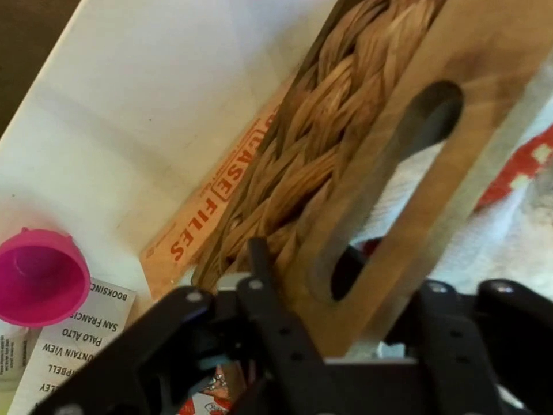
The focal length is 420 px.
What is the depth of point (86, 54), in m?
0.229
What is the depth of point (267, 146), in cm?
21.1
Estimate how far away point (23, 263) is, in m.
0.264
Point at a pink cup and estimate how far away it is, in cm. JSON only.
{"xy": [35, 280], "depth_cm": 27.2}
